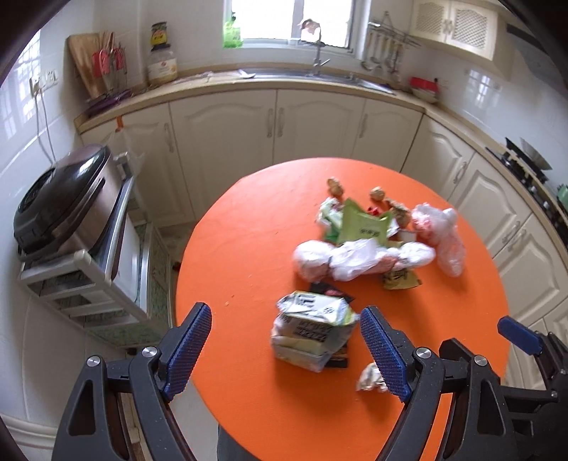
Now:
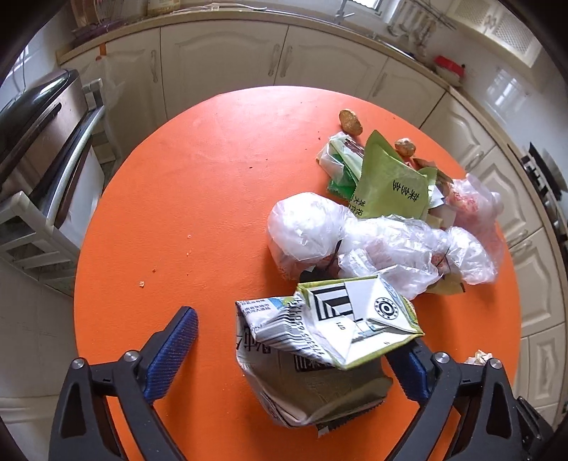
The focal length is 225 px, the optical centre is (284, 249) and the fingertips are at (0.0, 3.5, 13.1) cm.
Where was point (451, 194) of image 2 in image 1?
[411, 222]
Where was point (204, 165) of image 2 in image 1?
[247, 235]
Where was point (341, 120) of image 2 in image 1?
[329, 186]
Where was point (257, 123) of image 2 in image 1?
[274, 201]
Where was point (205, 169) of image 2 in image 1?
[247, 238]
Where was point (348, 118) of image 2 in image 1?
[333, 185]
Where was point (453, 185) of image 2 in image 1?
[412, 214]
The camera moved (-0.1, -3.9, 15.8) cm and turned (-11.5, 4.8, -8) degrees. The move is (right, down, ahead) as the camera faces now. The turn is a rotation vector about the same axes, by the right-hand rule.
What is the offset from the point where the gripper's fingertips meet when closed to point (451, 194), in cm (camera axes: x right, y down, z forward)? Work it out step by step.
Same point in image 1: (411, 222)
Lens distortion: too large to triangulate
Depth by eye ≈ 20.0 cm
Right of the camera ≈ 19.1 cm
Down from the camera ≈ -6.3 cm
From the fingertips = (right, down, depth) - fingertips = (19.1, -6.3, 20.0) - (0.0, 3.5, 13.1) = (19.1, -9.8, 6.9) cm
Between the fingers? no
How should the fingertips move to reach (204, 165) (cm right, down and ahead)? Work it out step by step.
Same point in image 1: (247, 235)
Lens distortion: too large to triangulate
Depth by eye ≈ 18.8 cm
Right of the camera ≈ -7.4 cm
Down from the camera ≈ -7.9 cm
From the fingertips = (right, down, depth) - fingertips = (-7.4, -7.9, 18.8) - (0.0, 3.5, 13.1) = (-7.4, -11.4, 5.7) cm
Between the fingers? no
